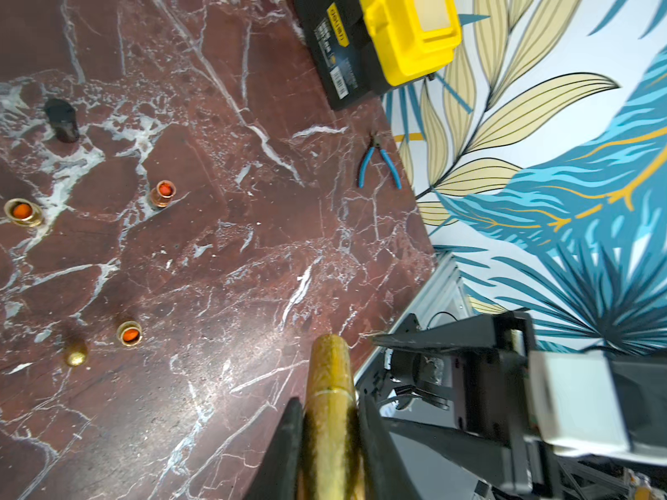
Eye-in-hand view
**Could you estimate how far pixel (246, 345) is from the camera (cm)? Format: JSON**
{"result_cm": 37.8}

**What's the depth to pixel (594, 224) (cm)? Format: JSON**
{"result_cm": 50.2}

**Which is more close to camera, pixel (427, 157) or the gold lipstick seen at (329, 372)? Format: JSON**
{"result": "gold lipstick seen at (329, 372)"}

**closer one? pixel (139, 100) / pixel (493, 460)
Format: JSON**
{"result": "pixel (493, 460)"}

**Work out how far the gold lipstick seen at (329, 372) is from pixel (493, 460). Measure in cm. Format: JSON**
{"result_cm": 12.8}

